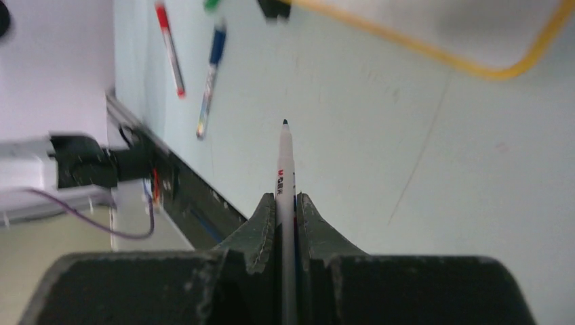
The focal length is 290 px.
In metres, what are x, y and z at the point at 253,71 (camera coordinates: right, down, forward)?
(-0.037, -0.096, 0.303)

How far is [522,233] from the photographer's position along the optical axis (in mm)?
158

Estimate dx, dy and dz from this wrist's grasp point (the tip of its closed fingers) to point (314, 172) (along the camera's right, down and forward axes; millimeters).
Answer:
(23, -9, 112)

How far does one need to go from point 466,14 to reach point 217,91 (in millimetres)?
271

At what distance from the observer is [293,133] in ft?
0.90

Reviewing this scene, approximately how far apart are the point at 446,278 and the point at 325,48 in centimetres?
23.0

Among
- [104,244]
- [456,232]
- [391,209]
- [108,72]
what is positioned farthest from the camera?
[104,244]

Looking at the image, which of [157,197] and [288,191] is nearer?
[288,191]

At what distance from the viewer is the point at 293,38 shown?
25.8 centimetres

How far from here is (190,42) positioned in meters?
0.39

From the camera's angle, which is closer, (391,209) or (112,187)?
(391,209)

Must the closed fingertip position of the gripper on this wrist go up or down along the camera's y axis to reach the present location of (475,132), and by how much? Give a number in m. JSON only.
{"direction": "up", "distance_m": 0.035}

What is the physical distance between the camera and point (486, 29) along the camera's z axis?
0.516ft

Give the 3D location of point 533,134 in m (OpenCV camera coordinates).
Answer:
(0.126, -0.015, 0.149)

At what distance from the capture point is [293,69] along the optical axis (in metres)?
0.26

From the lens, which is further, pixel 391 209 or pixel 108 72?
pixel 108 72

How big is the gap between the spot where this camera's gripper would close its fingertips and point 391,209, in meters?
0.10

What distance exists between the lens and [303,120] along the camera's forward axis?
0.26 meters

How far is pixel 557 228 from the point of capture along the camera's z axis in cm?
14.7

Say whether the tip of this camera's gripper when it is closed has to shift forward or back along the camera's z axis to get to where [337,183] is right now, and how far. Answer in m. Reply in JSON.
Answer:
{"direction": "forward", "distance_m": 0.095}

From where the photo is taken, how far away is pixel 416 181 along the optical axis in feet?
0.65

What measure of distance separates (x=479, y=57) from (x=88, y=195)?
837 mm

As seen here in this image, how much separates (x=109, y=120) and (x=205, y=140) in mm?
469

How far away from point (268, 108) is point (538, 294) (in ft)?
0.80

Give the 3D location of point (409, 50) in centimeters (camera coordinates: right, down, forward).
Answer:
(7.8, -7.4, 18.8)

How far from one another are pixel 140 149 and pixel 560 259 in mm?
537

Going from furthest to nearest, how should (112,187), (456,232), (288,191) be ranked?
(112,187) > (456,232) > (288,191)
